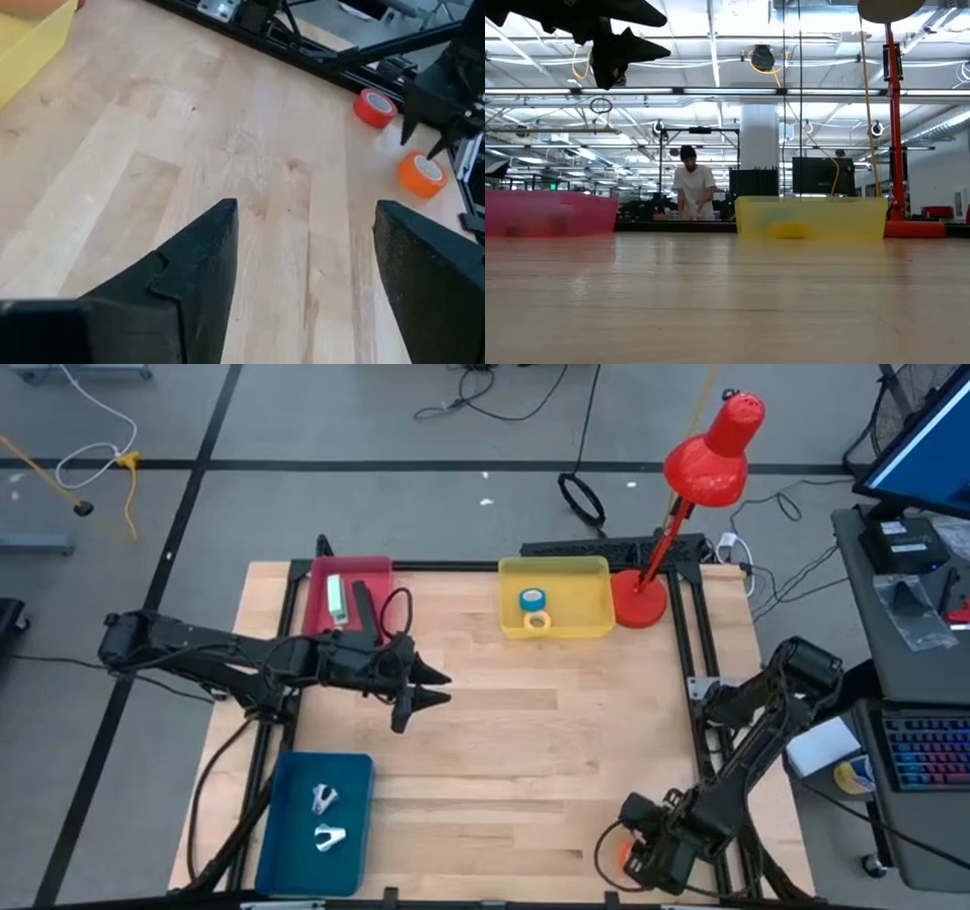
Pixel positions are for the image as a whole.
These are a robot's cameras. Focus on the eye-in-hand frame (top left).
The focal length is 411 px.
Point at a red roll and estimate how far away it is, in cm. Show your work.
Pixel: (375, 109)
Opposite edges: (357, 95), (391, 122)
Apparent span = sqrt((391 - 357)**2 + (122 - 95)**2) = 43 px
Real span ~ 6.3 cm
Depth = focal length * real span / apparent span = 411 * 6.3 / 43 = 60.2 cm
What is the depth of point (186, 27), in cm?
59.2
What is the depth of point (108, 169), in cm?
36.9
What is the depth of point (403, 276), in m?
0.086
